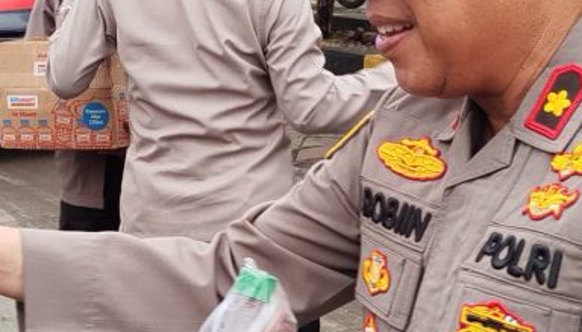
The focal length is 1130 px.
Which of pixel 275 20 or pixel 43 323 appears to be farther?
pixel 275 20

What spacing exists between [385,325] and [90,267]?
508 millimetres

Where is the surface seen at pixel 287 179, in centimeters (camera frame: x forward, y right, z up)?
(315, -1, -4)

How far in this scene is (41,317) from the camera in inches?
71.3

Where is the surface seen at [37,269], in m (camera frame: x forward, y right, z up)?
(1.81, -0.41, -0.17)

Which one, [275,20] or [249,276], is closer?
[249,276]

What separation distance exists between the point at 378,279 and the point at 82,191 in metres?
2.31

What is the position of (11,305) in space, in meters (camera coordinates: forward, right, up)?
(5.50, -1.38, -0.69)

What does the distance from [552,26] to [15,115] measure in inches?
106

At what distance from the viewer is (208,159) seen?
9.89ft

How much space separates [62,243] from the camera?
1834 mm

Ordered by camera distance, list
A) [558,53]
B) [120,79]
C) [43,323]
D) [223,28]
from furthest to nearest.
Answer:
[120,79]
[223,28]
[43,323]
[558,53]

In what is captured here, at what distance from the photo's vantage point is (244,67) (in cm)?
299

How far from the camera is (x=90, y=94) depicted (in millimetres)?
3638

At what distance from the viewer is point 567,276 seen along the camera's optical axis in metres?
1.35

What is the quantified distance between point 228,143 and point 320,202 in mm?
1183

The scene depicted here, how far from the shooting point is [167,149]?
306 centimetres

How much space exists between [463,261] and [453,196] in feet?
0.40

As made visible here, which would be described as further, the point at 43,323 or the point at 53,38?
the point at 53,38

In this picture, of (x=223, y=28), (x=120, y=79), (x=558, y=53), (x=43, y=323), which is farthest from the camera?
(x=120, y=79)

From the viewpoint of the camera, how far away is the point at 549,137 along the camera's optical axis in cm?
146

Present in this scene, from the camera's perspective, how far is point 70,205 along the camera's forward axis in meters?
3.87

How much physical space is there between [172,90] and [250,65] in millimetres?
221
